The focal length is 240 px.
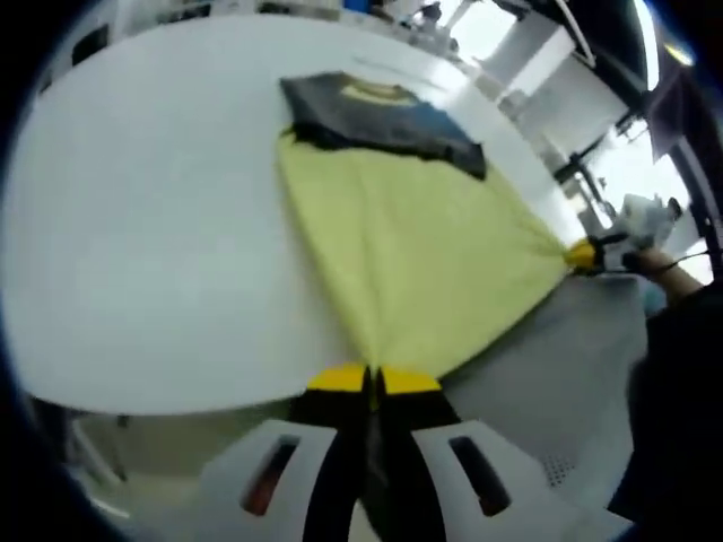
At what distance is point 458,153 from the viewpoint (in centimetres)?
31.9

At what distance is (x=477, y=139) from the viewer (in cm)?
42.2

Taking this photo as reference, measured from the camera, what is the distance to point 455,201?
0.260 m

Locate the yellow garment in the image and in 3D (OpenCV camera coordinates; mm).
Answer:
(418, 243), at (41, -18, 202)

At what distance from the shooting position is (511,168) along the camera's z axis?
0.437 metres

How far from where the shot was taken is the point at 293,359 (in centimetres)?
13.5

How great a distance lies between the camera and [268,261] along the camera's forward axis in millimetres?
155

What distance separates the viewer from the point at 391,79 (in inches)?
15.85

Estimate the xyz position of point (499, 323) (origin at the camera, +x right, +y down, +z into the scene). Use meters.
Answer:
(0.118, 0.054, 0.192)

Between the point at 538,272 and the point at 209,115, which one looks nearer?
the point at 209,115

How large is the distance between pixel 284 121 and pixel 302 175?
9.5 centimetres

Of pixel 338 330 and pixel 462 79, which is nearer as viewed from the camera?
pixel 338 330

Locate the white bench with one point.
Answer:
[148, 226]

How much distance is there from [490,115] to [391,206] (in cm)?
71.8

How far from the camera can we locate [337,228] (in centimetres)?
17.3

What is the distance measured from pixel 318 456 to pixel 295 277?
0.125 m

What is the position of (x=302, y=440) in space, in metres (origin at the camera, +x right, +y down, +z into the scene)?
(-0.019, 0.049, 0.052)

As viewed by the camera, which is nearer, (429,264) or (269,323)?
(269,323)

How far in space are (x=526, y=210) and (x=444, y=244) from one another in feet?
0.807
